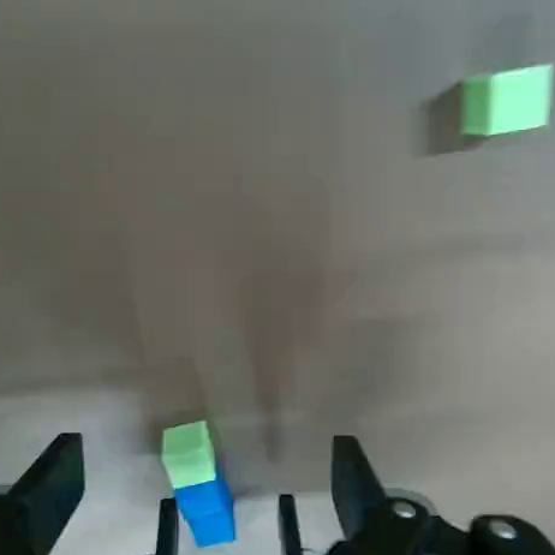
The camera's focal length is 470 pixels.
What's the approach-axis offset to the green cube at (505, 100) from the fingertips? Looks like 1.0 inches.
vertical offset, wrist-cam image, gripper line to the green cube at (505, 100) The green cube at (505, 100) is 4.6 inches up.
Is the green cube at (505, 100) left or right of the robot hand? The green cube at (505, 100)? right.
